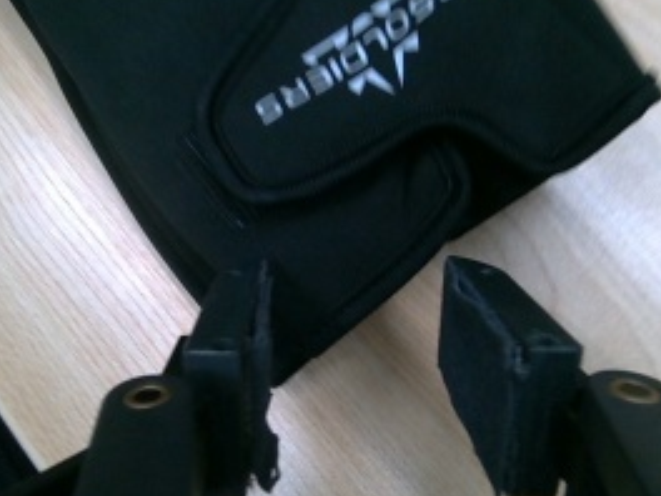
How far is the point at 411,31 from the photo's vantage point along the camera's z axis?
112mm

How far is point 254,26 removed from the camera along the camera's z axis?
122mm

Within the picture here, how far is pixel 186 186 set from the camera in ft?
0.419

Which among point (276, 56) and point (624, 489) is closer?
point (624, 489)

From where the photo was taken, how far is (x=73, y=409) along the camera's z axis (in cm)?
13.2

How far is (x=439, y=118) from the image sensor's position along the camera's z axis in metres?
0.112

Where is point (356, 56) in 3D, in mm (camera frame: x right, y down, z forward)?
(5, -40, 115)

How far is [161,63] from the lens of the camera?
0.130 metres

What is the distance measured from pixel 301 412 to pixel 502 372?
2.56 inches

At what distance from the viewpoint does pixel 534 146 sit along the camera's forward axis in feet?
0.360

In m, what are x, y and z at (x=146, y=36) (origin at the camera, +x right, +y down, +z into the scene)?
(-0.045, -0.051, 0.131)

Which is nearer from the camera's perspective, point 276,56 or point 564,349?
point 564,349

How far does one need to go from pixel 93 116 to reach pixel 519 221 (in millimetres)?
110

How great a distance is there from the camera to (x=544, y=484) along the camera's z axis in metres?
0.073

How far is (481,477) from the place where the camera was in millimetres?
120

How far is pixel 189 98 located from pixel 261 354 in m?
0.075

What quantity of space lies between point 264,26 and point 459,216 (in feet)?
0.195

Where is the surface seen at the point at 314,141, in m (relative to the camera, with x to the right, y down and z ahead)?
(-0.004, -0.023, 0.118)

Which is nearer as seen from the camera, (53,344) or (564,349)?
(564,349)

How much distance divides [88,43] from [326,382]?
0.338 ft

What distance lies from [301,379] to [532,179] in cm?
6.8
